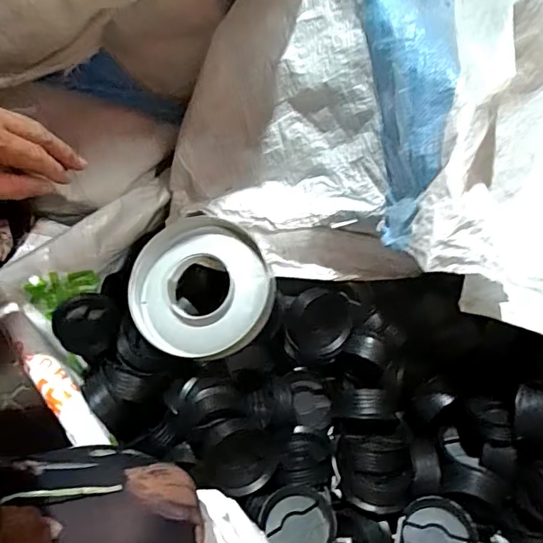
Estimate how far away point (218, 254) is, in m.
0.54
